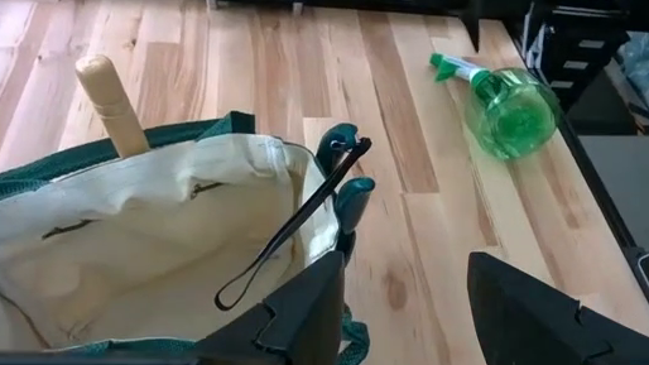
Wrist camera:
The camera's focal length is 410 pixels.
Operator: Along its longest axis, how long is the wooden trowel handle? I need it in inches. A rough figure will do.
Robot: Taking its longest dimension, the wooden trowel handle measures about 2 inches.
